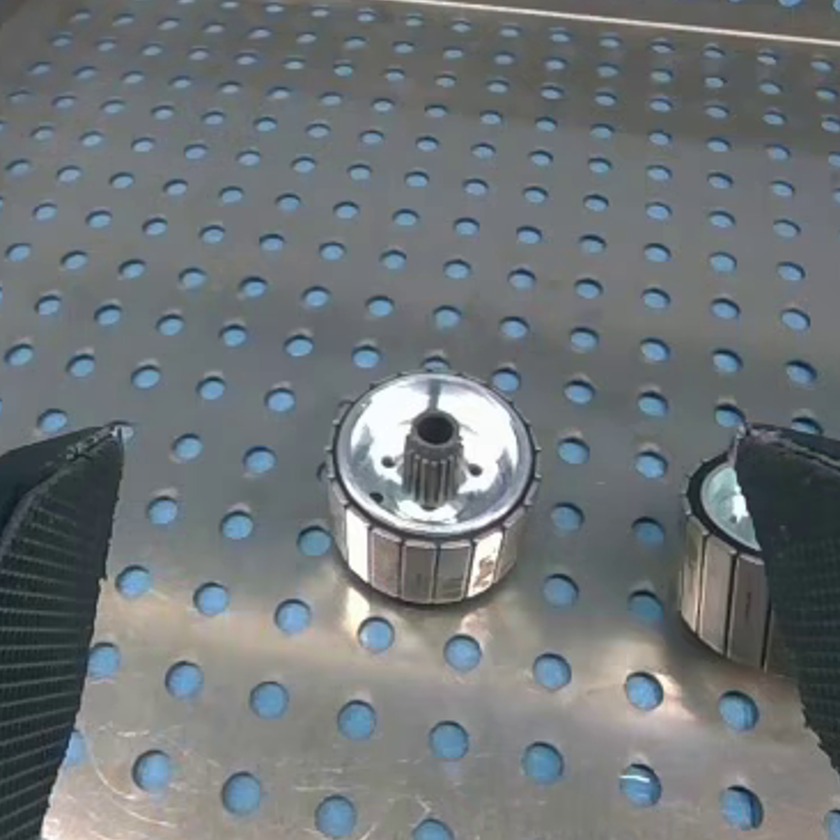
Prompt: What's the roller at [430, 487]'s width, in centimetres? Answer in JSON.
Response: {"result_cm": 4.0}

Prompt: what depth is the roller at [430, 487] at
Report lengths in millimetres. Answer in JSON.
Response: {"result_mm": 174}

